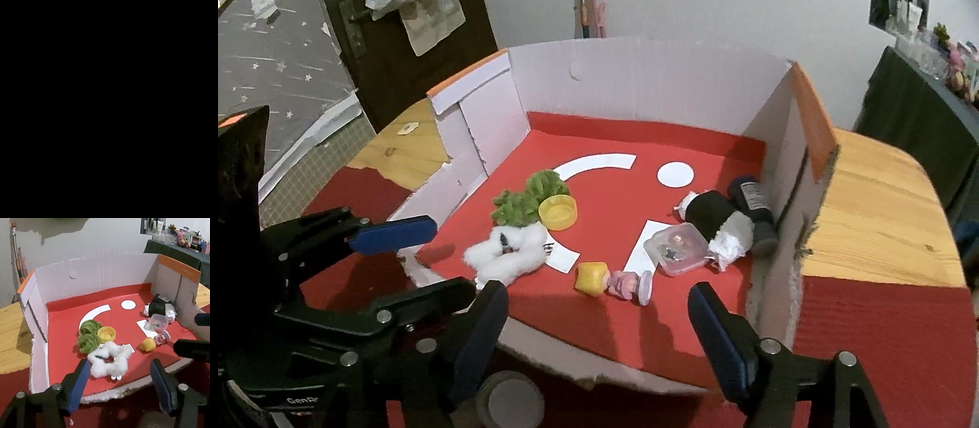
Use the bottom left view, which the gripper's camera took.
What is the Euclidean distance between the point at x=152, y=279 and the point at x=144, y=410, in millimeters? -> 288 millimeters
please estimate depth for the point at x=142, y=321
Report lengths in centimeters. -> 25.2 centimeters
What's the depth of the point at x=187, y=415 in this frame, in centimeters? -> 4.5 centimeters
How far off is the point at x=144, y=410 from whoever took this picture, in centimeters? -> 13.3 centimeters
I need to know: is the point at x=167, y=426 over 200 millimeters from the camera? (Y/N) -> N
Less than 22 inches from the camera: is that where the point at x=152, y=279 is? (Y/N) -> Y
